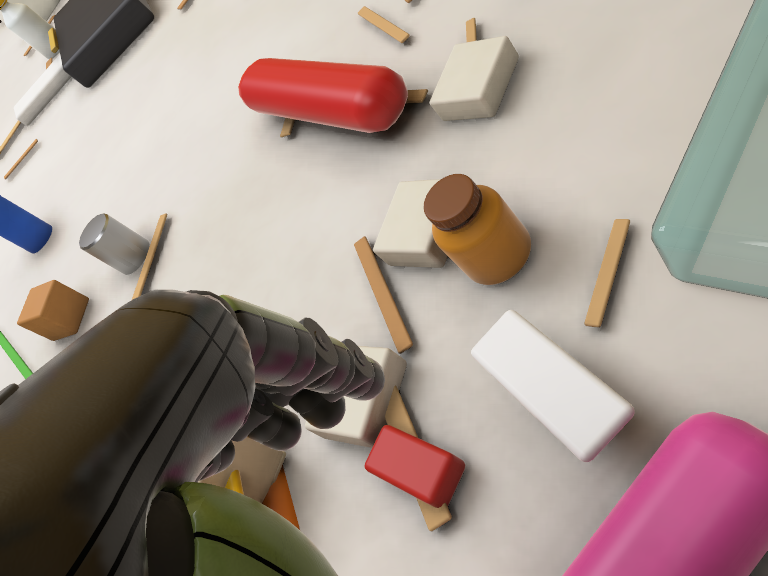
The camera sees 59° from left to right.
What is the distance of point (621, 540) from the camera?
0.914ft

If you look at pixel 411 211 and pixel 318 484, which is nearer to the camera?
pixel 318 484

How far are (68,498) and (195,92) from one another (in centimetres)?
83.0

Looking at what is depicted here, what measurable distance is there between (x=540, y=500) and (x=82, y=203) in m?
0.738

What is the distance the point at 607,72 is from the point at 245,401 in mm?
420

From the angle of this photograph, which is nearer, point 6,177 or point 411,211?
point 411,211

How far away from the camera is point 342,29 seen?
70.6cm

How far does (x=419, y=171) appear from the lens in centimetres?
52.9

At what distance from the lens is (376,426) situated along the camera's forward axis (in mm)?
418

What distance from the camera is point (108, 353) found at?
4.31 inches

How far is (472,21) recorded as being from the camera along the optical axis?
1.868 ft

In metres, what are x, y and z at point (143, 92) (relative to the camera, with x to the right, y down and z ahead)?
(-0.332, -0.270, 0.941)

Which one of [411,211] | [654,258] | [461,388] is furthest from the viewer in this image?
[411,211]

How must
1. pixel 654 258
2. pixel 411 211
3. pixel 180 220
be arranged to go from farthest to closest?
pixel 180 220 > pixel 411 211 > pixel 654 258

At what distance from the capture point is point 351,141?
1.970ft

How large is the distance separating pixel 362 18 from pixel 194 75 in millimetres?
281

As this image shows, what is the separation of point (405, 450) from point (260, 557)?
0.985 feet

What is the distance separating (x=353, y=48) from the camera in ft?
2.214

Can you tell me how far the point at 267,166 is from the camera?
661mm

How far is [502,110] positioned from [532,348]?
23.1 centimetres

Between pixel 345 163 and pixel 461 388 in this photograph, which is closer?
pixel 461 388

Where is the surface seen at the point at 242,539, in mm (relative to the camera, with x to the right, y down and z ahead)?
(-20, 35, 95)

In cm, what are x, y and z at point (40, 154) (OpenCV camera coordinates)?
(-53.7, -20.9, 106.4)
